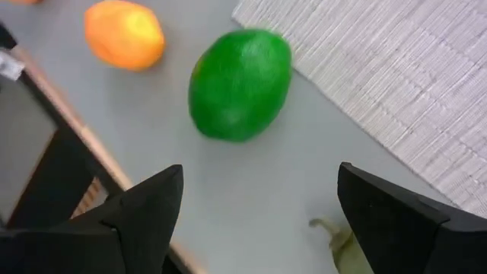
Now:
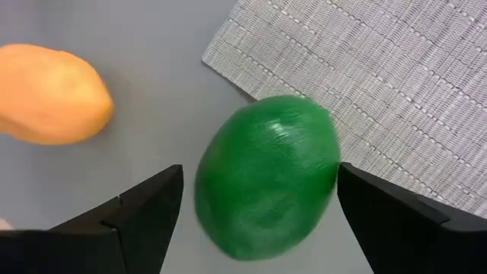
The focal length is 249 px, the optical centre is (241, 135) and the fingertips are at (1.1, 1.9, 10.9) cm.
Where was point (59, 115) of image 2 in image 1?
[131, 43]
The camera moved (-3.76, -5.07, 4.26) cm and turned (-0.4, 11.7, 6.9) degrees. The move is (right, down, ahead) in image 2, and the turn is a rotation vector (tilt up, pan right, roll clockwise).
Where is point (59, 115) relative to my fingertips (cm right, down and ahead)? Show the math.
In image 1: (131, 43)
Lens distortion: small
With the camera's turn undone = (131, 43) rotated by (0.4, -11.7, -6.9) degrees = (50, 48)
Disparity in y = 48 − 115 = -67 px
Pixels from centre = 48 − 135 = -87 px
Depth = (focal length × move down − pixels from centre × move ahead) ÷ disparity = (249 × (-5.07) − (-87) × 4.26) ÷ (-67) = (-1262.43 − (-370.62)) ÷ (-67) = -891.81 ÷ (-67) = 13.3 cm
Right of the camera ≈ -9.9 cm
Down from the camera ≈ -1.1 cm
Offset = (right, down, depth) − fingertips = (-9.9, -1.1, 13.3) − (1.1, 1.9, 10.9) = (-11.0, -3.0, 2.4) cm
Would the fingertips close on that exact spot? no
